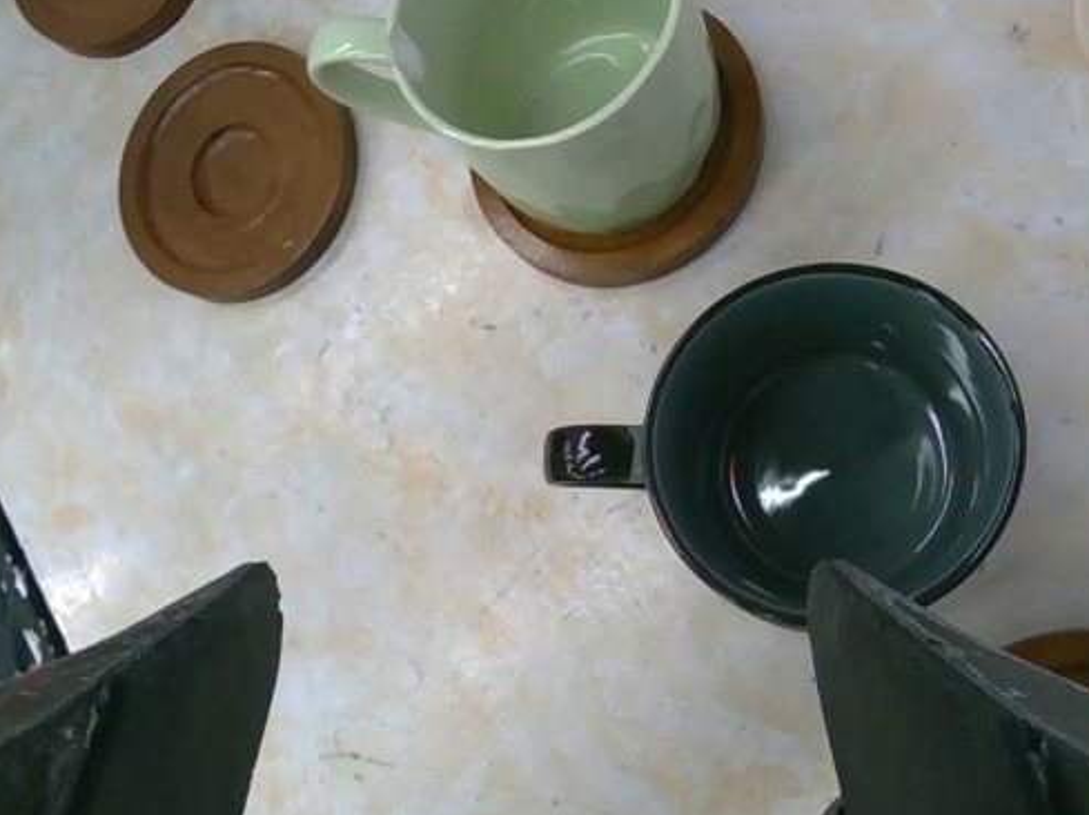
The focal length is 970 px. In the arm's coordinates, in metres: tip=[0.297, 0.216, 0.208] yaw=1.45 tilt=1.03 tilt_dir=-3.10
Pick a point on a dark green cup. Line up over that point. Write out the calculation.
Dark green cup: at (827, 446)
Spot straight below the gripper: (701, 588)
Offset right in the image ≈ 0.044 m
Offset up in the image ≈ 0.046 m
Image right, in the arm's axes = (cos(yaw), sin(yaw)) = (cos(1.45), sin(1.45)) = (0.121, 0.993)
Image up, in the arm's axes = (-sin(yaw), cos(yaw)) = (-0.993, 0.121)
Move = offset right × image right + offset up × image up = 0.044 × (0.121, 0.993) + 0.046 × (-0.993, 0.121) = (-0.040, 0.049) m
Goal = tip + move = (0.297, 0.216) + (-0.040, 0.049) = (0.257, 0.265) m
Distance to move = √((-0.040)² + 0.049²) = 0.063 m
Already lined up (within 0.02 m)? 0.063 ≥ 0.02, so no
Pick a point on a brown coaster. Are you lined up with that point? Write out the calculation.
Brown coaster: at (243, 145)
Spot straight below the gripper: (701, 588)
Offset right in the image ≈ -0.187 m
Offset up in the image ≈ 0.184 m
Image right, in the arm's axes = (cos(yaw), sin(yaw)) = (cos(1.45), sin(1.45)) = (0.121, 0.993)
Image up, in the arm's axes = (-sin(yaw), cos(yaw)) = (-0.993, 0.121)
Move = offset right × image right + offset up × image up = -0.187 × (0.121, 0.993) + 0.184 × (-0.993, 0.121) = (-0.205, -0.163) m
Goal = tip + move = (0.297, 0.216) + (-0.205, -0.163) = (0.092, 0.053) m
Distance to move = √((-0.205)² + (-0.163)²) = 0.262 m
Lined up (within 0.02 m)? 0.262 ≥ 0.02, so no
